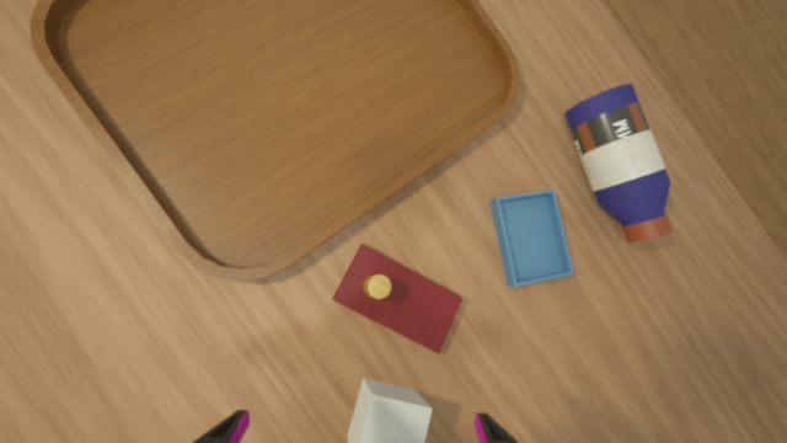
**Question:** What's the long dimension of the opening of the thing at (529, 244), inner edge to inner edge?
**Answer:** 6 cm

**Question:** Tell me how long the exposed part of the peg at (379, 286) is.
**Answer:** 2 cm

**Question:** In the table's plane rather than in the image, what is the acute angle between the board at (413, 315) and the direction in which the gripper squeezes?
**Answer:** 26 deg

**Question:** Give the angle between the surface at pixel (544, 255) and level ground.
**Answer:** 0 deg

